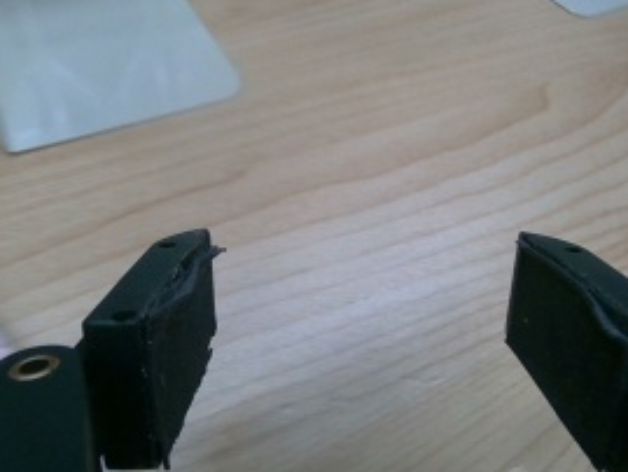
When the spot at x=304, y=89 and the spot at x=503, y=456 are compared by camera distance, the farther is the spot at x=304, y=89.
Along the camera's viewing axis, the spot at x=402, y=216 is 162 millimeters out.
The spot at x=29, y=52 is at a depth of 195 millimeters.
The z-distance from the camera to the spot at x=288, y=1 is 235 millimeters.
